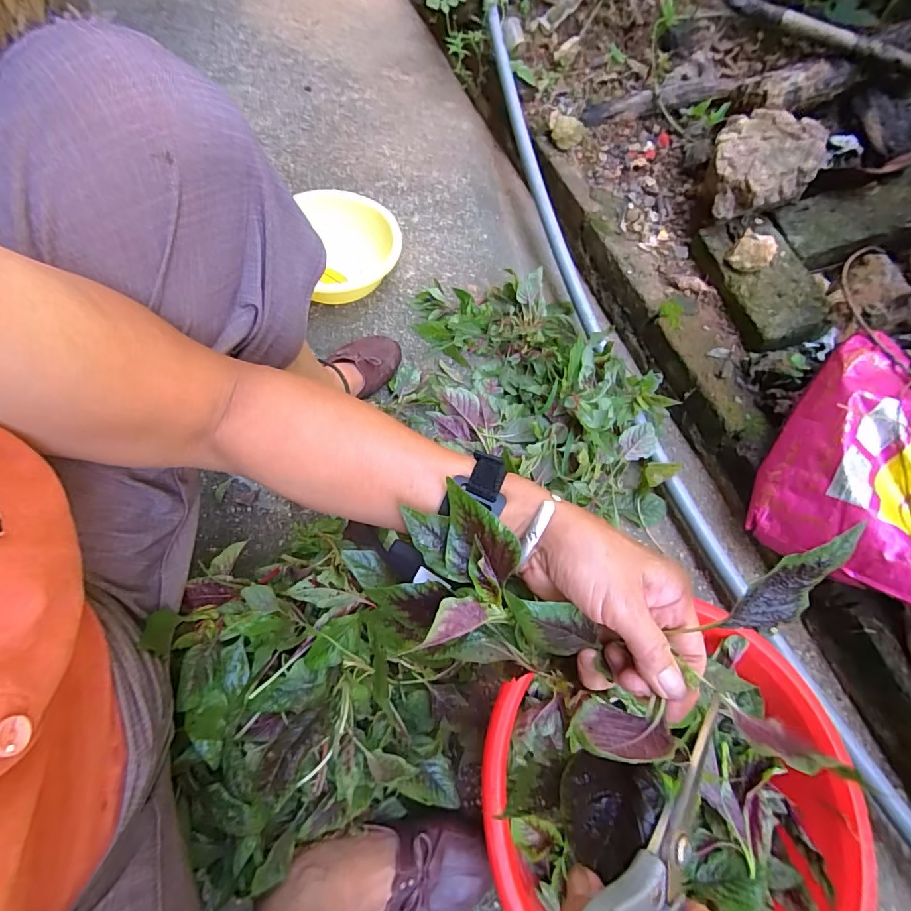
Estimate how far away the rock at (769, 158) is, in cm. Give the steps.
Opposite edges: (710, 164), (825, 164)
True size ≈ 18.2 cm
Size in the image = 825 - 710 = 115 px
Focal length ≈ 460 px
Distance from the camera = focal length × true size / size in the image = 460 × 18.2 / 115 = 72.8 cm
